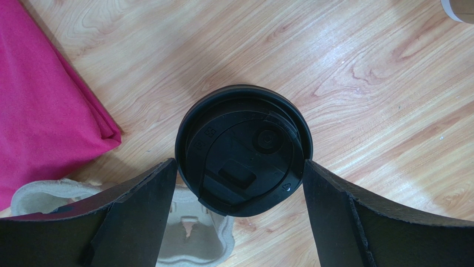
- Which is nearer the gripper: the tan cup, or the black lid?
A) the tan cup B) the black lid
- B
